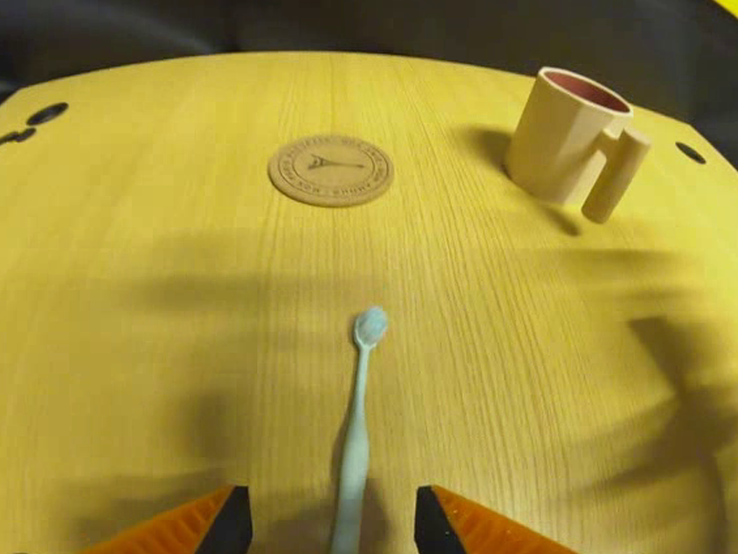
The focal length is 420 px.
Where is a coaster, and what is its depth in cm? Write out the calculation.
Pixel: (331, 173)
Opposite edges: (268, 171), (392, 171)
Span in pixels = 392 − 268 = 124 px
True span ≈ 9.0 cm
Depth = focal length × true span / span in pixels = 420 × 9.0 / 124 = 30.5 cm
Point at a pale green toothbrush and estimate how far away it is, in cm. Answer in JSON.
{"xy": [350, 471], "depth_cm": 16.3}
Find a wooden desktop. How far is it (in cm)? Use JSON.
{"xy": [52, 352], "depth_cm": 18.6}
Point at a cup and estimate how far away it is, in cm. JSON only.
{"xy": [575, 143], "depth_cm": 23.4}
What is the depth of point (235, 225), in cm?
24.9
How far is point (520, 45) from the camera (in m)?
0.411
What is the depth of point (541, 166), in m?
0.268
